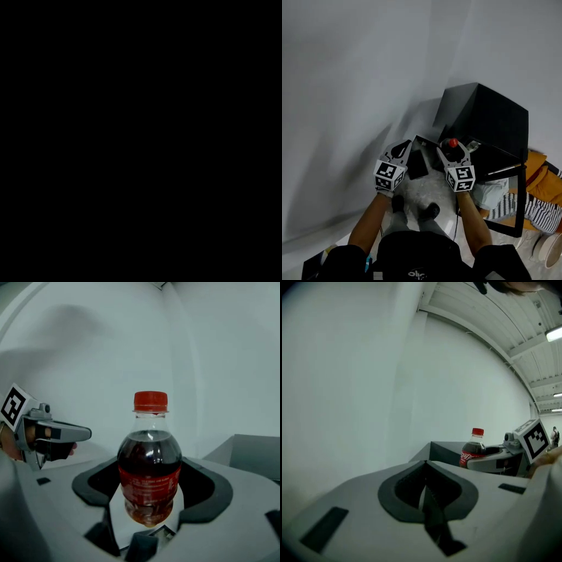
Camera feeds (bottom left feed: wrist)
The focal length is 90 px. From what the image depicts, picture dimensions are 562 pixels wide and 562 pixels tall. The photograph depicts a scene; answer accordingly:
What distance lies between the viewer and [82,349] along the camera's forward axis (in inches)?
9.93

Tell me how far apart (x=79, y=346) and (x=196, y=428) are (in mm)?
633

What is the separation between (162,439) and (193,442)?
0.45m

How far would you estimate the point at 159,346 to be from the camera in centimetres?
42.8

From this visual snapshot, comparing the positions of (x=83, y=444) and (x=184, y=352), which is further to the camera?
(x=184, y=352)

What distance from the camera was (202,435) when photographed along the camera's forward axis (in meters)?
0.42

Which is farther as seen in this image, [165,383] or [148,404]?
[165,383]

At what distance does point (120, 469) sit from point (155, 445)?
0.122ft

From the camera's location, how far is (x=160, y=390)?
1.495 ft

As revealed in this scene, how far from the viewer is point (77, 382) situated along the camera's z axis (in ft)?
0.87

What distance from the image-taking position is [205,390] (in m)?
0.38

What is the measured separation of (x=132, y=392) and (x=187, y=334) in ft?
1.72

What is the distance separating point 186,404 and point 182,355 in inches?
12.09

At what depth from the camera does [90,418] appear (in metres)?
0.31

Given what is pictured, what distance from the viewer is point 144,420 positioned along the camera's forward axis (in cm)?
7.0

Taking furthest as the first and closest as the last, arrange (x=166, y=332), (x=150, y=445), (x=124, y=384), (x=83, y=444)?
(x=166, y=332) > (x=124, y=384) > (x=83, y=444) > (x=150, y=445)

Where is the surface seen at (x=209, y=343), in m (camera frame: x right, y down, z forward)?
(0.376, -0.439, 0.298)

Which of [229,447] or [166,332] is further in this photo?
[166,332]

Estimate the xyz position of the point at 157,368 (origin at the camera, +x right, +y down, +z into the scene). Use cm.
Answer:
(9.3, -29.3, 43.5)

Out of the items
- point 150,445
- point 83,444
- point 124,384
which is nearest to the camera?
point 150,445

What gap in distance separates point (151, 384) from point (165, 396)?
39.1 centimetres

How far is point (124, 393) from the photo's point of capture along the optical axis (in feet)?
1.19

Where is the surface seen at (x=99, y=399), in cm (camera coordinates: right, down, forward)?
(-15.1, -7.9, 31.6)
